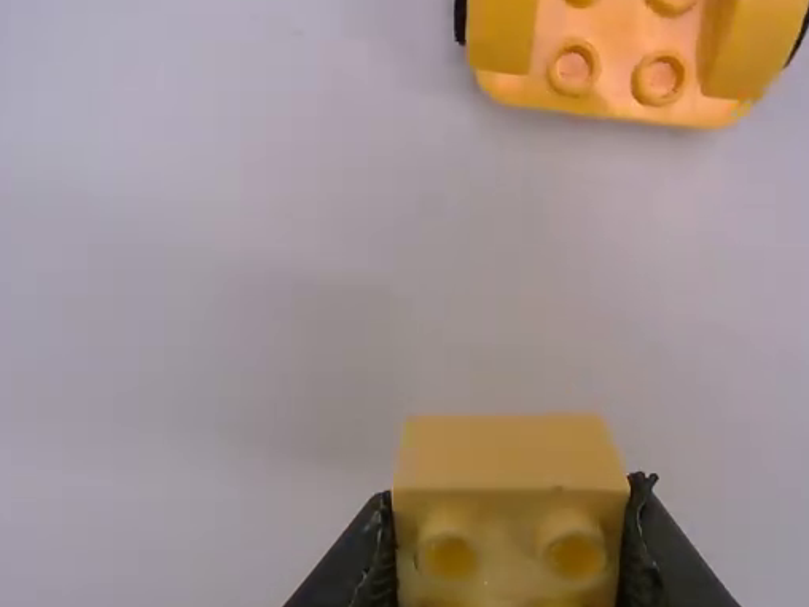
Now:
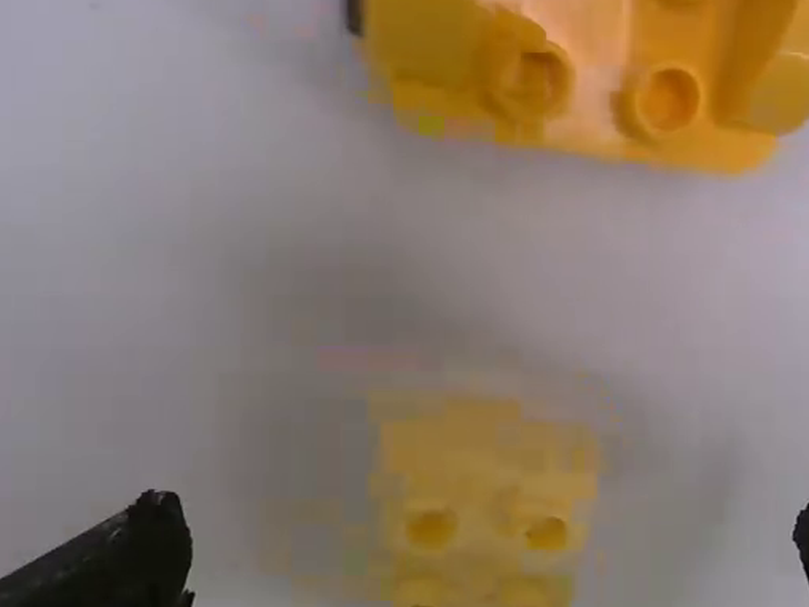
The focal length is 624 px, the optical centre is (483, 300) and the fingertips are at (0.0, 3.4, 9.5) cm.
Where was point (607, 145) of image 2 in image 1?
[627, 110]
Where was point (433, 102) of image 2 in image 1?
[511, 84]
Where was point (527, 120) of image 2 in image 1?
[572, 94]
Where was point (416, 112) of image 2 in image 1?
[499, 91]
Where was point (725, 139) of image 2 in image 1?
[709, 103]
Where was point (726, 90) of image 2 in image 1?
[705, 68]
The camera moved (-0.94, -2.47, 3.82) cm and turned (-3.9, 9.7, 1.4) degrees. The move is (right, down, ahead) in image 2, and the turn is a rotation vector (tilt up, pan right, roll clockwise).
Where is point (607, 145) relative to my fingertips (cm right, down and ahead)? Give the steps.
Same point in image 1: (627, 110)
Lens distortion: small
Corrected for the turn = (627, 110) rotated by (3.9, -9.7, -1.4) degrees = (516, 65)
Parallax in x = 516 - 607 = -91 px
Pixels from centre = 516 - 483 = 33 px
Depth = (focal length * move right - pixels from centre * move ahead) / parallax = (624 * (-0.94) - 33 * 3.82) / (-91) = (-586.56 - 126.06) / (-91) = -712.62 / (-91) = 7.8 cm
Right of the camera = (x - centre x) * depth / focal length = (607 - 483) * 7.8 / 624 = 1.5 cm
Down from the camera = (y - centre y) * depth / focal length = (145 - 300) * 7.8 / 624 = -1.9 cm
Offset = (right, down, depth) - fingertips = (1.5, -1.9, 7.8) - (0.0, 3.4, 9.5) = (1.5, -5.3, -1.7) cm
Is that point where the fingertips would close? no
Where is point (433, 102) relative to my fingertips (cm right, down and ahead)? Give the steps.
Same point in image 1: (511, 84)
Lens distortion: small
Corrected for the turn = (511, 84) rotated by (3.9, -9.7, -1.4) degrees = (398, 34)
Parallax in y = 34 - 102 = -68 px
Pixels from centre = 34 - 300 = -266 px
Depth = (focal length * move down - pixels from centre * move ahead) / parallax = (624 * (-2.47) - (-266) * 3.82) / (-68) = (-1541.28 - (-1016.12)) / (-68) = -525.16 / (-68) = 7.7 cm
Right of the camera = (x - centre x) * depth / focal length = (433 - 483) * 7.7 / 624 = -0.6 cm
Down from the camera = (y - centre y) * depth / focal length = (102 - 300) * 7.7 / 624 = -2.4 cm
Offset = (right, down, depth) - fingertips = (-0.6, -2.4, 7.7) - (0.0, 3.4, 9.5) = (-0.6, -5.8, -1.8) cm
Is that point where the fingertips would close? no
